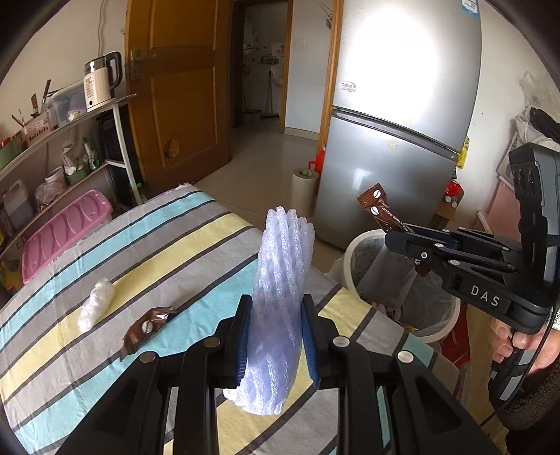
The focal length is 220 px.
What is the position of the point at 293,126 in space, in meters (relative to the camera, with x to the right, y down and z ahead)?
(0.188, -1.456, 2.369)

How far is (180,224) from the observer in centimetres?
31.7

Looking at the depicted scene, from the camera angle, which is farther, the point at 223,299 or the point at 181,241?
the point at 181,241

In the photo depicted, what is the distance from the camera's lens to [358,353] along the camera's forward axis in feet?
0.22

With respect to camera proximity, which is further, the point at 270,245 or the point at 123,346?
the point at 123,346

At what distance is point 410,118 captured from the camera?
1.655 feet

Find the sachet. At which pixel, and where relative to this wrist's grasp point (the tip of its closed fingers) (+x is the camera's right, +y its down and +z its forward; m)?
[380,210], offset (0.087, -0.064, 0.037)

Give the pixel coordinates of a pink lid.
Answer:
(63, 231)

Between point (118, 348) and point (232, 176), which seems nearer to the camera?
point (118, 348)

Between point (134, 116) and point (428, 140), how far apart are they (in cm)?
129.1

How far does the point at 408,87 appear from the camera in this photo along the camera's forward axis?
0.44 metres

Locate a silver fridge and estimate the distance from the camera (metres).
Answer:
(396,140), 0.571 metres

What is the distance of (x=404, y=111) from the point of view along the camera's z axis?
50.1cm

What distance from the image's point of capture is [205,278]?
24.7cm

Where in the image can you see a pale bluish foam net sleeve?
(280, 280)

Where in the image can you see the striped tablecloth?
(63,350)

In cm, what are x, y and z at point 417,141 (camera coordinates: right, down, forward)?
(45.7, -34.0, 53.7)

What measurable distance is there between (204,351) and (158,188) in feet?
4.33

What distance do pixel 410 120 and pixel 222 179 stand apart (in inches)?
50.31

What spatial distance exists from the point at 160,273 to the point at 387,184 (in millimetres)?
747

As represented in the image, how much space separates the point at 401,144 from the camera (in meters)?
0.57

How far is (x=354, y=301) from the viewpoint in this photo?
9.30 inches

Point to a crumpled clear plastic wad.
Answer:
(96,305)
